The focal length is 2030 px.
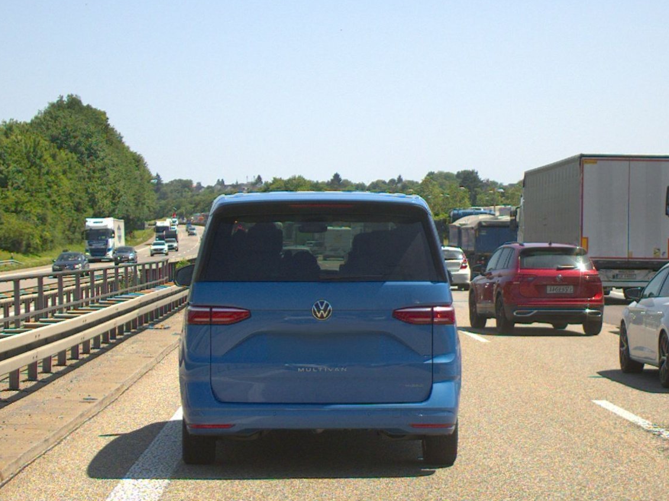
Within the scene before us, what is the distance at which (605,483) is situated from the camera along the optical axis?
42.1ft

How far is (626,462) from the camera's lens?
14.0 meters

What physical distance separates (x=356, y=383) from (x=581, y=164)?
4395 centimetres

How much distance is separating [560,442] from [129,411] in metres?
4.60

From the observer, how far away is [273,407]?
12770mm

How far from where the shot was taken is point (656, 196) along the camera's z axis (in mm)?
53330

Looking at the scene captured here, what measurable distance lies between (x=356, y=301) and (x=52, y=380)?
8874 millimetres

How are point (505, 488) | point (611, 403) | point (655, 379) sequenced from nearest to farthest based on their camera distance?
point (505, 488) → point (611, 403) → point (655, 379)

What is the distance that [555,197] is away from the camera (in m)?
63.6

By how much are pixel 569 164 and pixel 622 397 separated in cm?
4027

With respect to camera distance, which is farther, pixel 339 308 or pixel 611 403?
pixel 611 403

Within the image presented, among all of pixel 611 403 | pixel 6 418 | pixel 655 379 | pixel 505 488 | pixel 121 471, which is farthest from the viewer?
pixel 655 379

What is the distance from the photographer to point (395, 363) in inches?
505

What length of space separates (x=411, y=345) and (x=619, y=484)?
1567 mm

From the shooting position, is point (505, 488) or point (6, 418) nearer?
point (505, 488)

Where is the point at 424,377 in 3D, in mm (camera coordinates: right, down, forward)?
(569, 801, 12822)

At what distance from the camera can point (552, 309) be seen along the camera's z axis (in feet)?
114

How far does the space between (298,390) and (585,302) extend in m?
22.5

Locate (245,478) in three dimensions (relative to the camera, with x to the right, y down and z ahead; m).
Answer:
(-0.57, 1.46, 13.04)

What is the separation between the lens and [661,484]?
504 inches

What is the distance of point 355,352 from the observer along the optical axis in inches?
504

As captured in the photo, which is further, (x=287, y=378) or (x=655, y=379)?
(x=655, y=379)

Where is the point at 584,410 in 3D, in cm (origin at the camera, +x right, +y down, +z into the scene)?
(230, 146, 1859)
